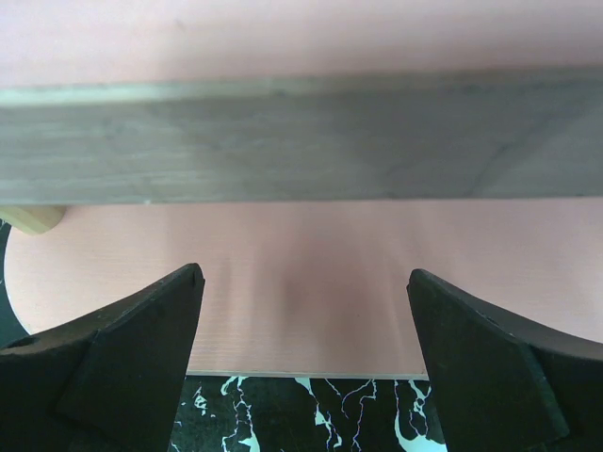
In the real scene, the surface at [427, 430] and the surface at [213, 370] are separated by 4.4 inches, point to point.
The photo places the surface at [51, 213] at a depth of 8.6 inches.
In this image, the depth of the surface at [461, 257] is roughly 8.0 inches.
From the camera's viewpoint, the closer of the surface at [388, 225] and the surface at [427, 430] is the surface at [427, 430].
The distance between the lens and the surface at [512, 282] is 7.6 inches.
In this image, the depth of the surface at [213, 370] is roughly 7.2 inches.
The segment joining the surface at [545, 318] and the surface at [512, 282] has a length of 0.9 inches.
